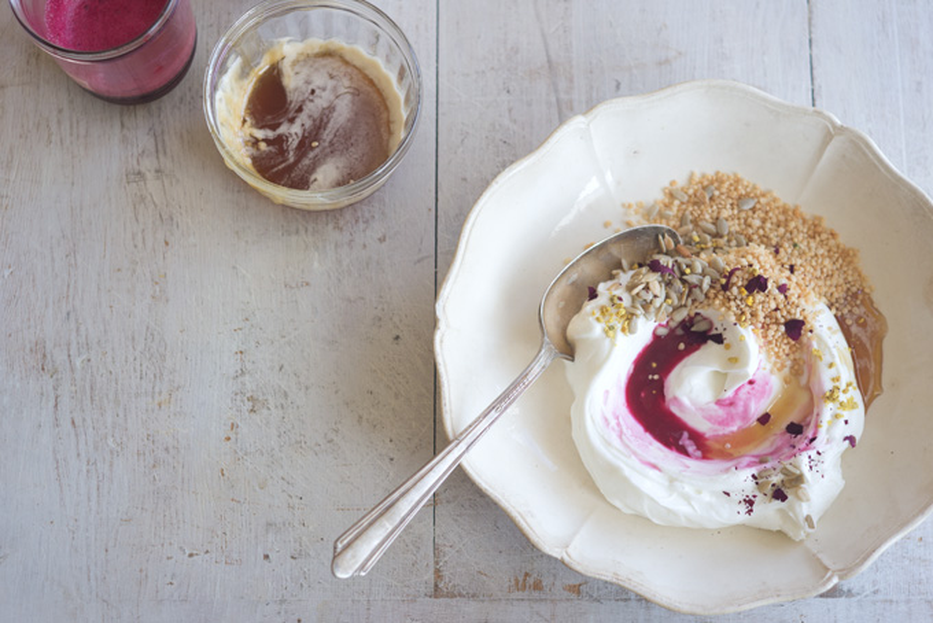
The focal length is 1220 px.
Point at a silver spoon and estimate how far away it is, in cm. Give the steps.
Location: (553, 346)
Endpoints: (339, 577), (646, 225)
Size in the image = √((646 - 339)² + (577 - 225)²) = 467 px
True size ≈ 17.5 cm
Distance = focal length × true size / size in the image = 1220 × 17.5 / 467 = 45.7 cm
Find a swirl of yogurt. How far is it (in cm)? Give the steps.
Location: (712, 419)
Endpoints: (572, 386), (849, 446)
Size in the image = √((849 - 572)² + (446 - 386)²) = 283 px
True size ≈ 10.9 cm
Distance = focal length × true size / size in the image = 1220 × 10.9 / 283 = 47.0 cm
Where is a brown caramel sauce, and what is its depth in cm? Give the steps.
Location: (316, 122)
Endpoints: (243, 117), (390, 129)
Size in the image = √((390 - 243)² + (129 - 117)²) = 147 px
True size ≈ 6.0 cm
Distance = focal length × true size / size in the image = 1220 × 6.0 / 147 = 49.8 cm
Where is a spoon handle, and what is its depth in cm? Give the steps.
Location: (421, 483)
Endpoints: (334, 574), (553, 349)
Size in the image = √((553 - 334)² + (574 - 349)²) = 314 px
True size ≈ 11.2 cm
Distance = focal length × true size / size in the image = 1220 × 11.2 / 314 = 43.5 cm
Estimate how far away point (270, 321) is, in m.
0.500
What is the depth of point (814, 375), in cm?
46.9
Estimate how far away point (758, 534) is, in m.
0.474
